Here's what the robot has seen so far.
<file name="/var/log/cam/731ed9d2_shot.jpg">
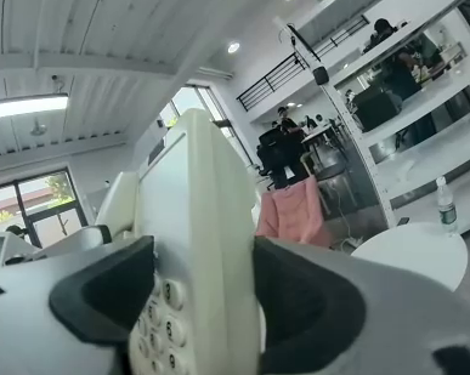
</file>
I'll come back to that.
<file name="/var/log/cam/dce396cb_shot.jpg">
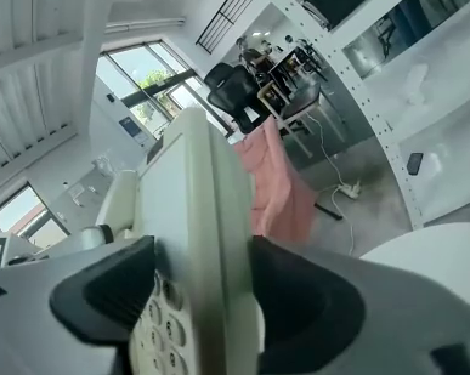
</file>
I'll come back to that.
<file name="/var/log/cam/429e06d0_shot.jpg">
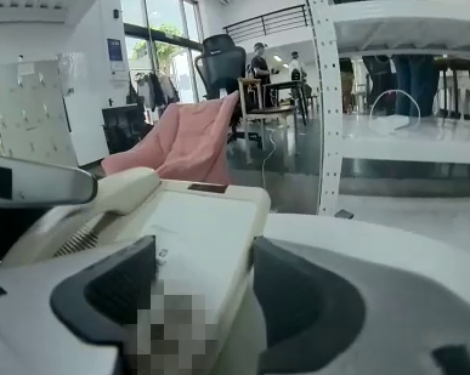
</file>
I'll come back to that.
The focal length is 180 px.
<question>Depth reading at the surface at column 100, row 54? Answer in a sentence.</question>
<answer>The surface at column 100, row 54 sits 2.1 metres from the camera.</answer>
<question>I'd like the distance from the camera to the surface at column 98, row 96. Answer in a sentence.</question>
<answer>The z-distance from the camera to the surface at column 98, row 96 is 2.3 metres.</answer>
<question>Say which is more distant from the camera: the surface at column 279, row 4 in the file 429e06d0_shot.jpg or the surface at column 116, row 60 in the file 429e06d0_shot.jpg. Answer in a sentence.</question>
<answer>For the surface at column 279, row 4 in the file 429e06d0_shot.jpg versus the surface at column 116, row 60 in the file 429e06d0_shot.jpg, the deeper object is the surface at column 279, row 4 in the file 429e06d0_shot.jpg.</answer>
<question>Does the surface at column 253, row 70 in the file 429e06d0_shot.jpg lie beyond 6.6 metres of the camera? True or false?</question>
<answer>False.</answer>
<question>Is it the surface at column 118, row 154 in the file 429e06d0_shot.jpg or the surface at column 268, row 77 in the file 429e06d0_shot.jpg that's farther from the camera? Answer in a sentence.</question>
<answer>Between the surface at column 118, row 154 in the file 429e06d0_shot.jpg and the surface at column 268, row 77 in the file 429e06d0_shot.jpg, the one lying at greater depth is the surface at column 268, row 77 in the file 429e06d0_shot.jpg.</answer>
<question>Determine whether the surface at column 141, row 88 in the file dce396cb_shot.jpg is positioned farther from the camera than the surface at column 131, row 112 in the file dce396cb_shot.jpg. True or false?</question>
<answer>True.</answer>
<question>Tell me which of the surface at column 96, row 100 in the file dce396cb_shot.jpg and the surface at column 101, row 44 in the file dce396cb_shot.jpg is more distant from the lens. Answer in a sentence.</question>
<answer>Checking the surface at column 96, row 100 in the file dce396cb_shot.jpg against the surface at column 101, row 44 in the file dce396cb_shot.jpg, the farther from the camera turns out to be the surface at column 96, row 100 in the file dce396cb_shot.jpg.</answer>
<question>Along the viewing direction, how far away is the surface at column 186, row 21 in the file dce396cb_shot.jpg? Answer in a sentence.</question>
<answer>From where the picture was taken, the surface at column 186, row 21 in the file dce396cb_shot.jpg is about 5.0 metres away.</answer>
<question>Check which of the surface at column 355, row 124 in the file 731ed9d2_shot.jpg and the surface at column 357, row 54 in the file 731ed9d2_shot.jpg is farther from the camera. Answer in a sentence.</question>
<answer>As for the surface at column 355, row 124 in the file 731ed9d2_shot.jpg and the surface at column 357, row 54 in the file 731ed9d2_shot.jpg, the farther away is the surface at column 357, row 54 in the file 731ed9d2_shot.jpg.</answer>
